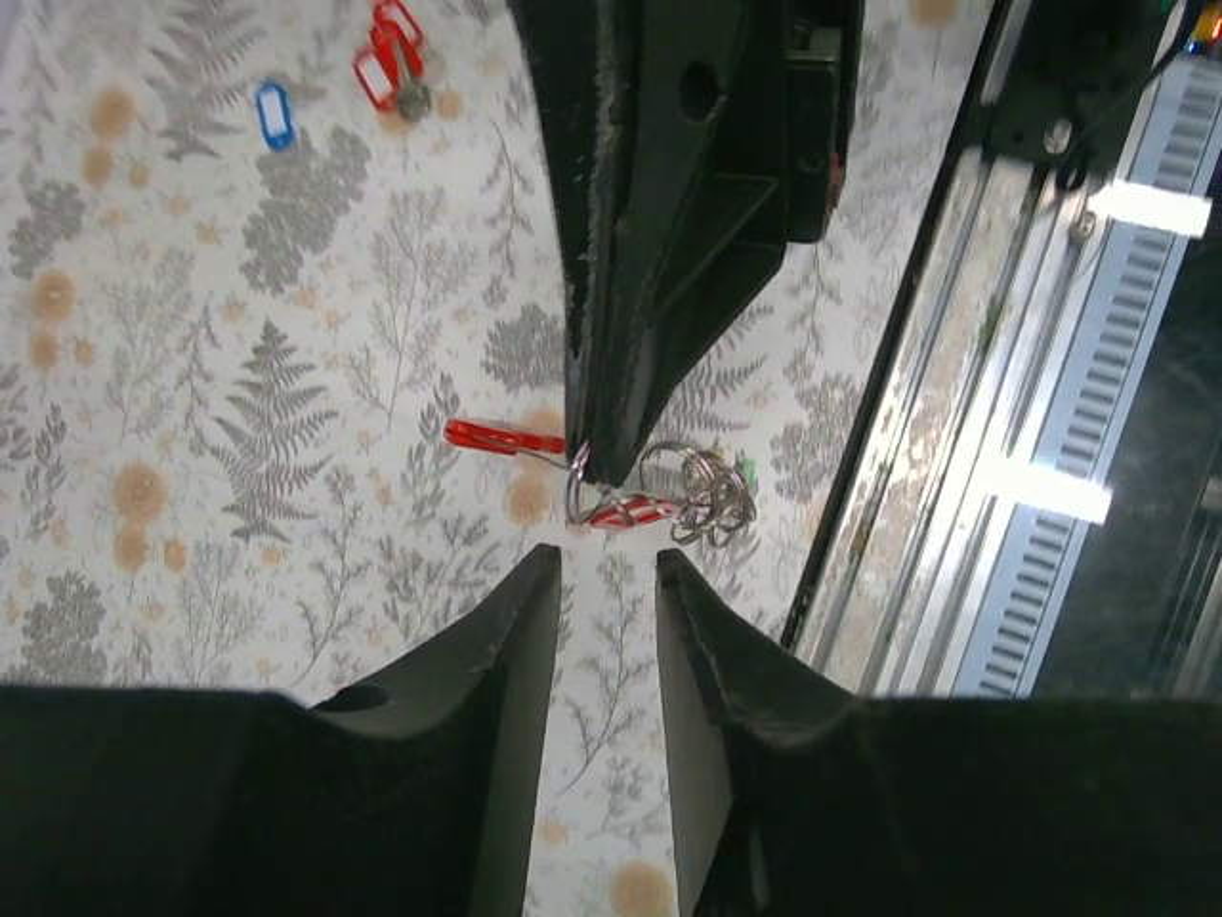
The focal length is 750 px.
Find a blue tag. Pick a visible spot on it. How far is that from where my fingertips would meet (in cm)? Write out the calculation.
Where the fingertips would meet: at (596, 561), depth ≈ 14.9 cm
Blue tag: at (270, 96), depth ≈ 52.7 cm
Ahead = object depth - fingertip depth = 52.7 - 14.9 = 37.8 cm
Right of the fingertips ≈ -24.4 cm
Down from the fingertips ≈ -28.5 cm
Total distance = √(ahead² + right² + down²) = √(37.8² + (-24.4)² + (-28.5)²) = 53.3 cm
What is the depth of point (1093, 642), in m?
0.413
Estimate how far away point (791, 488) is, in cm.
44.9
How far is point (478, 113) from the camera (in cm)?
49.7
